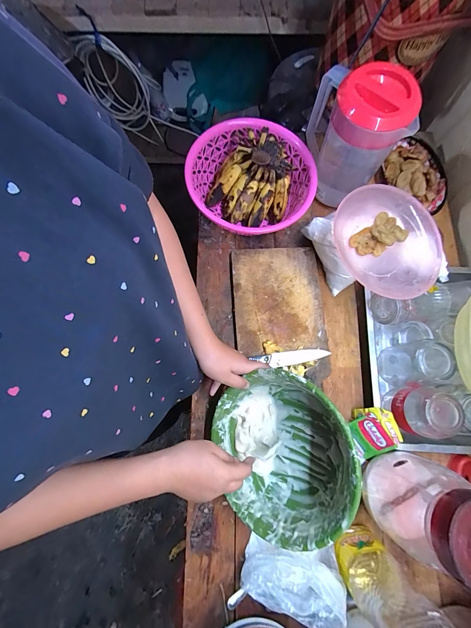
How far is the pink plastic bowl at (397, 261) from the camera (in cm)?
53.1
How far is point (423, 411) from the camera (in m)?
0.454
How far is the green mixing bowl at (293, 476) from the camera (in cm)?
46.0
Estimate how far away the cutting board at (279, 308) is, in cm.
56.9
